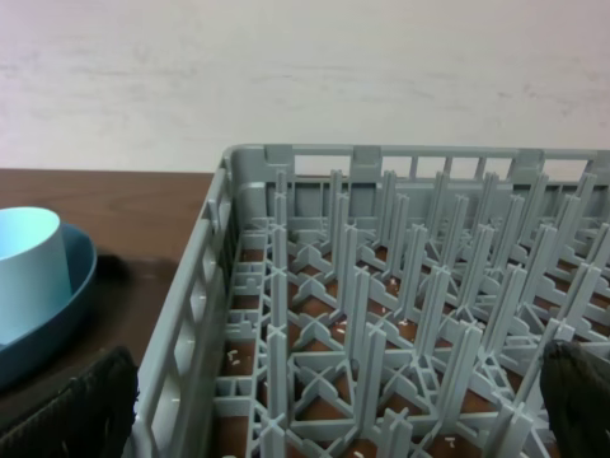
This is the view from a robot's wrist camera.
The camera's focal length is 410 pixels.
farther from camera: pixel (535,391) or pixel (291,121)? Answer in a sentence. Answer: Depth comparison of pixel (535,391) and pixel (291,121): the farther is pixel (291,121).
nearer the camera? pixel (362,256) or pixel (309,68)
Answer in a sentence. Answer: Of pixel (362,256) and pixel (309,68), the camera is closer to pixel (362,256).
Next: pixel (459,239) or pixel (435,435), which is closer to the camera? Answer in a sentence. Answer: Between pixel (459,239) and pixel (435,435), the lens is nearest to pixel (435,435).
Estimate depth: pixel (88,197). Measure in cm. A rough figure will do. Answer in a sentence. Answer: The depth of pixel (88,197) is 55 cm.
